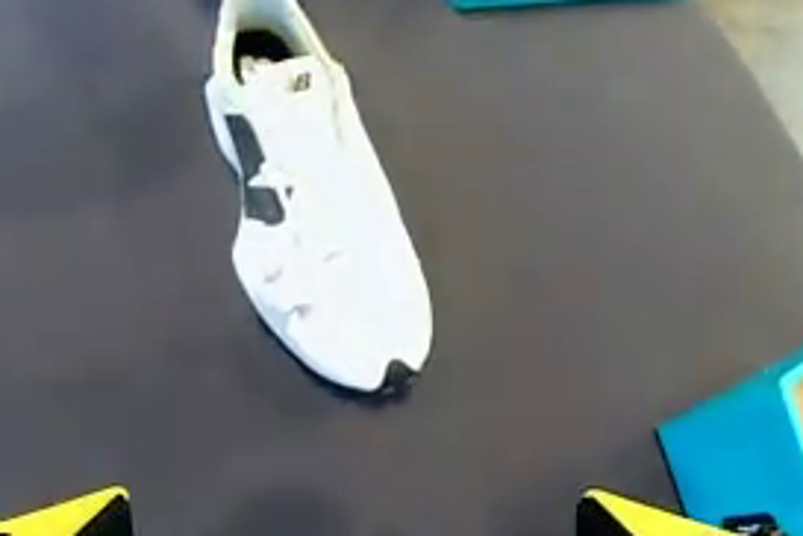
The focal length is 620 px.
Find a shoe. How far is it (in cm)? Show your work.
Location: (327, 266)
Endpoints: (241, 212), (378, 159)
Size in the image = sqrt((378 - 241)**2 + (212 - 159)**2) = 147 px
Real size ~ 9.3 cm
Depth = focal length * real size / size in the image = 620 * 9.3 / 147 = 39.2 cm
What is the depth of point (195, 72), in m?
0.491
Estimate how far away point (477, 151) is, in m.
0.487
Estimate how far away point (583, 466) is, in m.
0.398
